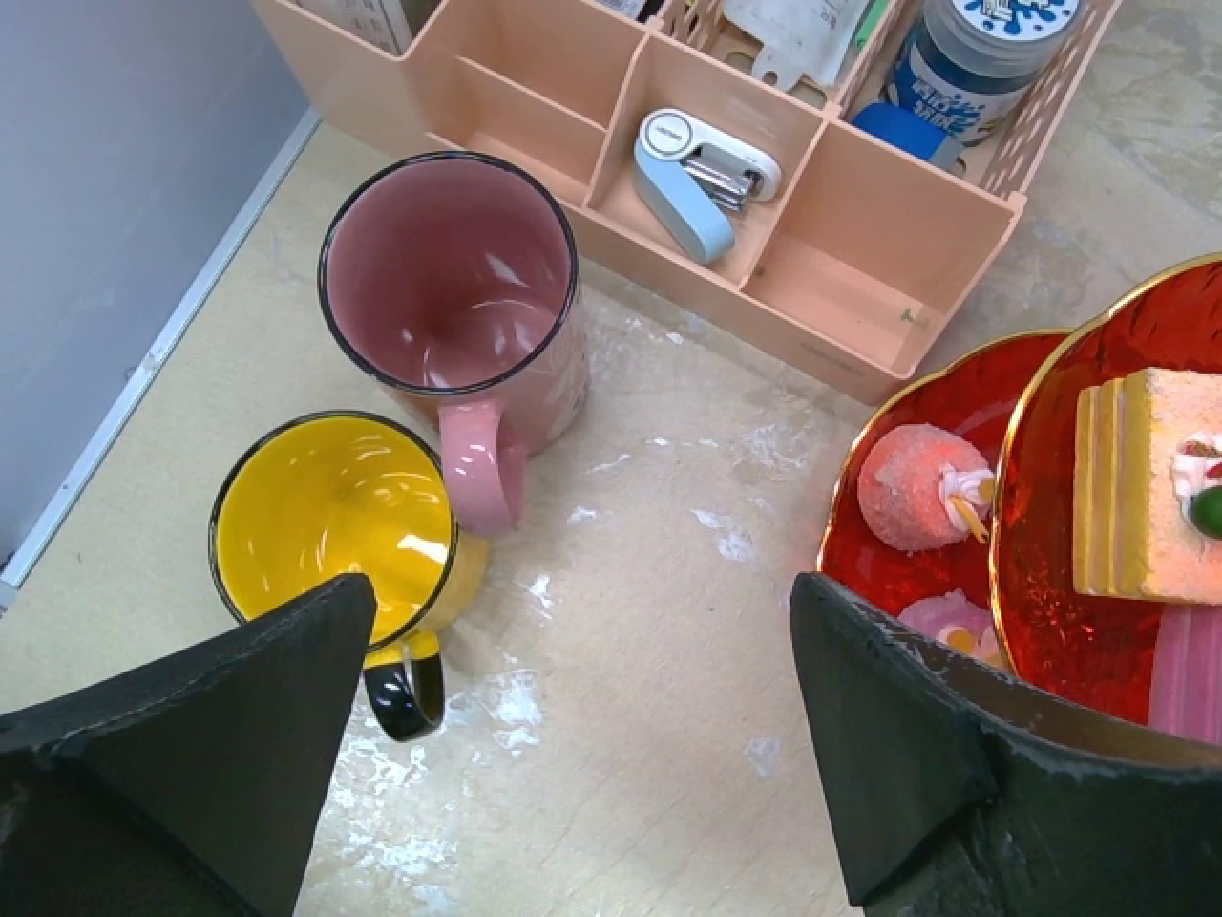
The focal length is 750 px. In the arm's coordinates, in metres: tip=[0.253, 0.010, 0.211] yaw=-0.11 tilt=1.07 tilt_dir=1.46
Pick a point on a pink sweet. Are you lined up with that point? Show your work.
Pink sweet: at (902, 469)
Spot straight below the gripper: (597, 621)
Gap right in the picture: about 0.124 m
Gap up in the picture: about 0.059 m
Picture right, in the arm's axes = (cos(yaw), sin(yaw)) = (cos(-0.11), sin(-0.11)) = (0.994, -0.110)
Picture up, in the arm's axes = (-sin(yaw), cos(yaw)) = (0.110, 0.994)
Move = gap right * picture right + gap up * picture up = 0.124 * (0.994, -0.110) + 0.059 * (0.110, 0.994) = (0.130, 0.045) m
Target = tip + move = (0.253, 0.010) + (0.130, 0.045) = (0.383, 0.055) m
Distance to move = sqrt(0.130^2 + 0.045^2) = 0.138 m
Lined up (within 0.02 m)? 0.138 >= 0.02, so no
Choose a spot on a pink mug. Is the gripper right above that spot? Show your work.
Pink mug: at (447, 266)
Spot straight below the gripper: (597, 621)
Gap right in the picture: about -0.062 m
Gap up in the picture: about 0.142 m
Picture right, in the arm's axes = (cos(yaw), sin(yaw)) = (cos(-0.11), sin(-0.11)) = (0.994, -0.110)
Picture up, in the arm's axes = (-sin(yaw), cos(yaw)) = (0.110, 0.994)
Move = gap right * picture right + gap up * picture up = -0.062 * (0.994, -0.110) + 0.142 * (0.110, 0.994) = (-0.046, 0.148) m
Target = tip + move = (0.253, 0.010) + (-0.046, 0.148) = (0.207, 0.158) m
Distance to move = sqrt((-0.046)^2 + 0.148^2) = 0.155 m
Lined up (within 0.02 m)? 0.155 >= 0.02, so no
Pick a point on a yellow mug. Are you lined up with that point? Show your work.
Yellow mug: at (337, 495)
Spot straight below the gripper: (597, 621)
Gap right in the picture: about -0.114 m
Gap up in the picture: about 0.053 m
Picture right, in the arm's axes = (cos(yaw), sin(yaw)) = (cos(-0.11), sin(-0.11)) = (0.994, -0.110)
Picture up, in the arm's axes = (-sin(yaw), cos(yaw)) = (0.110, 0.994)
Move = gap right * picture right + gap up * picture up = -0.114 * (0.994, -0.110) + 0.053 * (0.110, 0.994) = (-0.107, 0.065) m
Target = tip + move = (0.253, 0.010) + (-0.107, 0.065) = (0.146, 0.075) m
Distance to move = sqrt((-0.107)^2 + 0.065^2) = 0.125 m
Lined up (within 0.02 m)? 0.125 >= 0.02, so no
